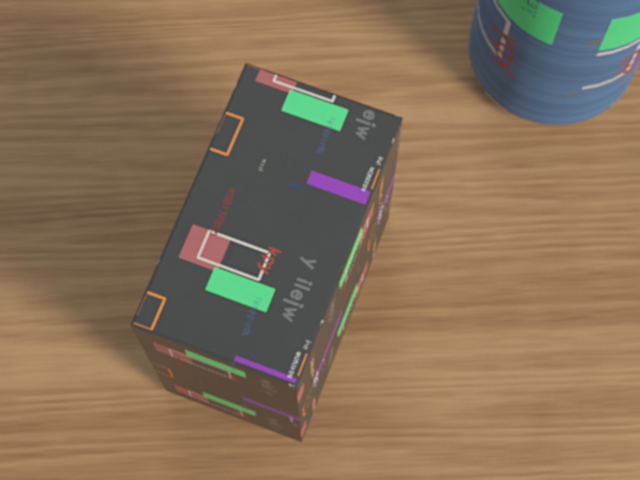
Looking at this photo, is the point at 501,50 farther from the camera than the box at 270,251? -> Yes.
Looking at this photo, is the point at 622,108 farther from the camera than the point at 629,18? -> Yes.
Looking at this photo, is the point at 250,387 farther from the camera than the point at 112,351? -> No.
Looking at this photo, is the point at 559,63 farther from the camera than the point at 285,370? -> Yes.
